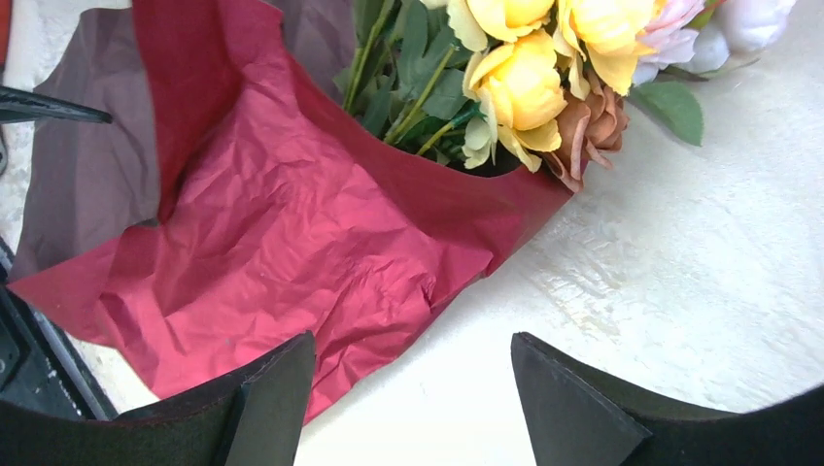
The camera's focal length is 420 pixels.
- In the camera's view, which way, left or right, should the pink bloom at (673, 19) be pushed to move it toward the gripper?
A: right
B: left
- B
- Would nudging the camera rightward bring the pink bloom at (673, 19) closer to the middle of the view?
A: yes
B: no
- A
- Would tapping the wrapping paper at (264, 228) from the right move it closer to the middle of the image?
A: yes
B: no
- B
